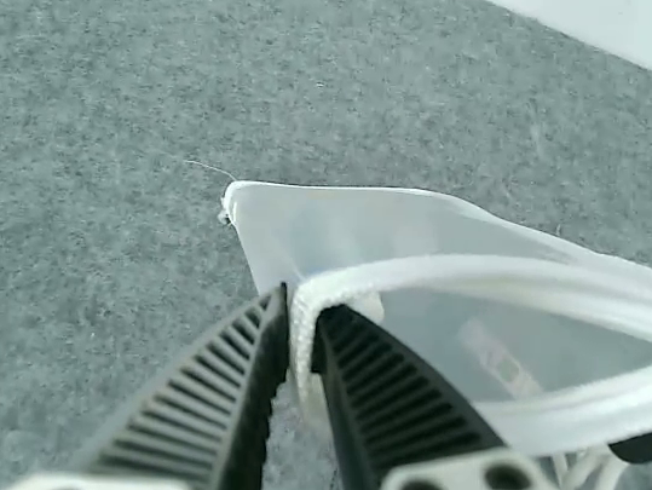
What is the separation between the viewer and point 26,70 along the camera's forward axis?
0.356m

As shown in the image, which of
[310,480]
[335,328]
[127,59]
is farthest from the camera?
[127,59]

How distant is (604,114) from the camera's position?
0.432 meters

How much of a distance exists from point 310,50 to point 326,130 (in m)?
0.075

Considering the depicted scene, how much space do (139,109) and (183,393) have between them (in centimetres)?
29.9

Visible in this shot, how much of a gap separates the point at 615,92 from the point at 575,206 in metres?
0.130

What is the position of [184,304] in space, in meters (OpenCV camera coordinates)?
(-0.077, 0.032, 0.301)

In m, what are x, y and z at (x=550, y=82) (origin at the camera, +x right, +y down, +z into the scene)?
(0.181, -0.130, 0.435)

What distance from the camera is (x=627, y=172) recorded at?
1.337 feet

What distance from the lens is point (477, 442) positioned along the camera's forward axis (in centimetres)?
8.4

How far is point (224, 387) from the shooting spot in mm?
97

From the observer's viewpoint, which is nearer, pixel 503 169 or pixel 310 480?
pixel 310 480

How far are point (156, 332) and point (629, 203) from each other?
0.337 meters

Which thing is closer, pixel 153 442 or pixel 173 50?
pixel 153 442

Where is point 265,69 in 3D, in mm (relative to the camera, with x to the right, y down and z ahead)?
(-43, -125, 392)

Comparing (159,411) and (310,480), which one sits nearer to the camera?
(159,411)

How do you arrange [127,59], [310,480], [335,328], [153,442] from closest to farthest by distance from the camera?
1. [153,442]
2. [335,328]
3. [310,480]
4. [127,59]

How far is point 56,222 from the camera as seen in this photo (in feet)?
1.022

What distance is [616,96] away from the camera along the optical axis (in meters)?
0.442

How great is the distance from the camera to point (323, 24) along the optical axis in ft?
1.389

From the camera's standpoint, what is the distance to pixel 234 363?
0.343 ft

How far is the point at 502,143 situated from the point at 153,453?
14.48 inches

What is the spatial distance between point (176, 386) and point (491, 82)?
0.393 meters
